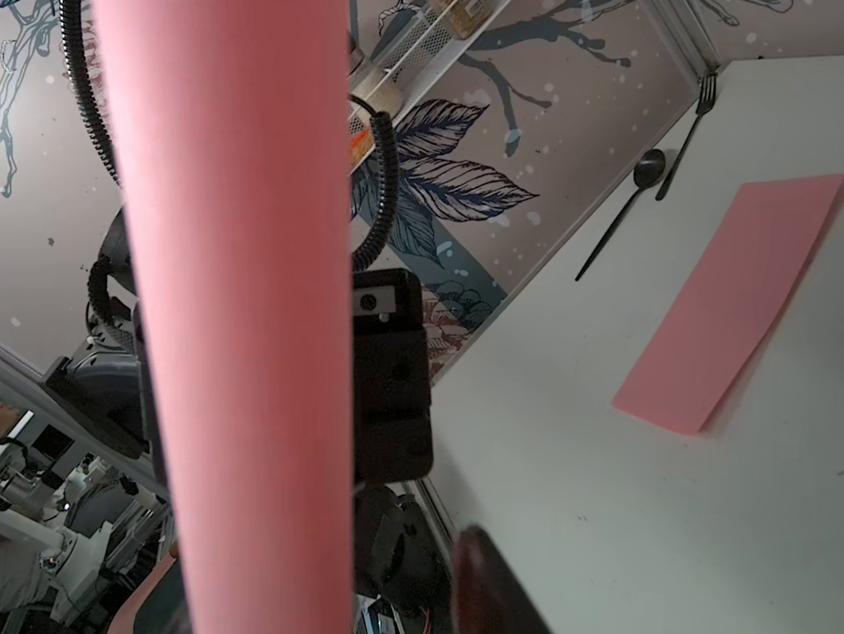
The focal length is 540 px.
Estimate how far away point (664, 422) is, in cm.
51.7
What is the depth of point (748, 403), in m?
0.474
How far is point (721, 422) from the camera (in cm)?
48.1
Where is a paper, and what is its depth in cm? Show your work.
Pixel: (724, 310)
Endpoints: (656, 424), (802, 178)
Size in the image = √((802 − 656)² + (424 − 178)²) = 286 px
Physical size ≈ 30.1 cm
Depth = focal length × physical size ÷ size in the image = 540 × 30.1 ÷ 286 = 56.8 cm
